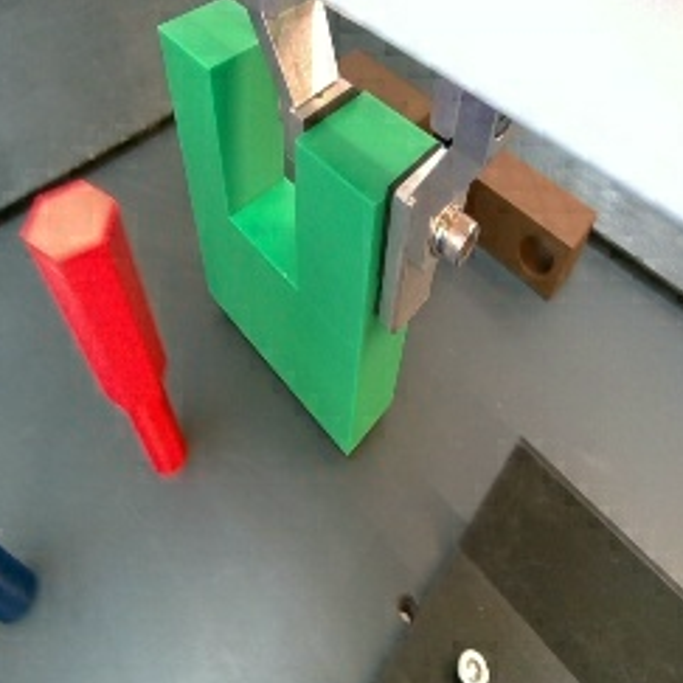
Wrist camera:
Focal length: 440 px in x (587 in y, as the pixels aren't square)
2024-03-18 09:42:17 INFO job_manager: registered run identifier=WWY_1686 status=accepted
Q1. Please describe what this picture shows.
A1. A metal gripper is holding one arm of a green U-shaped block above or on a grey surface, with a red hexagonal peg, brown blocks, part of a blue cylinder and a dark fixture nearby.

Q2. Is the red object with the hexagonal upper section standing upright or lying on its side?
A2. Standing upright

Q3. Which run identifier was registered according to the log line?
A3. The registered run identifier is WWY_1686.

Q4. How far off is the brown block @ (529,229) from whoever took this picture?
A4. The camera is separated from the brown block @ (529,229) by 236 millimeters.

